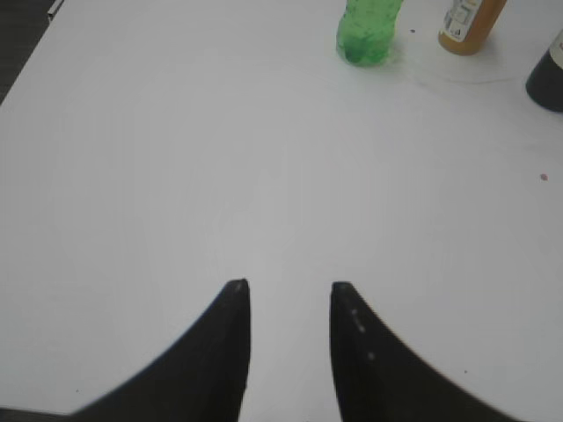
Query: the camera and the point at (230, 183) less than 300 mm apart? (yes/no)
Result: No
Query: What distance is the point at (448, 393) from the camera at? Report lengths in millimetres.
Result: Around 67 mm
Query: So how far is the point at (252, 248) from the point at (448, 393)? Report lengths in millimetres.
Result: Around 302 mm
Query: Is it the point at (500, 361) or the point at (35, 75) that's closer to the camera?
Result: The point at (500, 361)
Query: Depth to the point at (84, 229), please. Report lengths in millimetres.
Result: Around 364 mm
